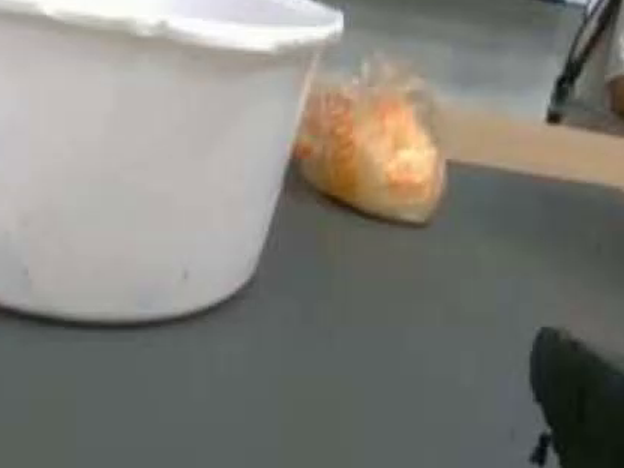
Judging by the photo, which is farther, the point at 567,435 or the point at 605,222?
the point at 605,222

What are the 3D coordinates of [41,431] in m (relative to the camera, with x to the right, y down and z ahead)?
(-0.088, 0.048, 0.224)

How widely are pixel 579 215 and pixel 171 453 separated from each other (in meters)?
0.462

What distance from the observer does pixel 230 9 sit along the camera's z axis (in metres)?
0.399

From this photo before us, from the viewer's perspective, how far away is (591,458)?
11.6 cm

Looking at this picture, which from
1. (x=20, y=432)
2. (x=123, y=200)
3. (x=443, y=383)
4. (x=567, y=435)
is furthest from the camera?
(x=443, y=383)

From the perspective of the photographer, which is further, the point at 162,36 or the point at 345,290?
the point at 345,290

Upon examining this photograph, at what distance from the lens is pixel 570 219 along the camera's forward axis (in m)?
0.604

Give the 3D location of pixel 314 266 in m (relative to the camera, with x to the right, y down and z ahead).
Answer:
(0.000, 0.013, 0.396)

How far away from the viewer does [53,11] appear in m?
0.222

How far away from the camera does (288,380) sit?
295 millimetres

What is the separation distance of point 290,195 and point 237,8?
0.360 ft

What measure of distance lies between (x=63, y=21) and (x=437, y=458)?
0.179 metres

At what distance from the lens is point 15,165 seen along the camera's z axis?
0.808ft

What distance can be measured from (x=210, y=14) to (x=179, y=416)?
206 millimetres

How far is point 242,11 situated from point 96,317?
0.165m

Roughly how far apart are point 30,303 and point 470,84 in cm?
326.3

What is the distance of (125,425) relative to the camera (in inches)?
9.47

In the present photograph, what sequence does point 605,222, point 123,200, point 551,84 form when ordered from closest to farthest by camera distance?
1. point 123,200
2. point 605,222
3. point 551,84

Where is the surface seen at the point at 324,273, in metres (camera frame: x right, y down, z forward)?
(0.005, 0.016, 0.392)

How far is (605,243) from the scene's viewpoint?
57.2 centimetres

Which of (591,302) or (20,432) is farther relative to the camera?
(591,302)

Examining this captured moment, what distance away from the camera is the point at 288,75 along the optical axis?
0.966 ft
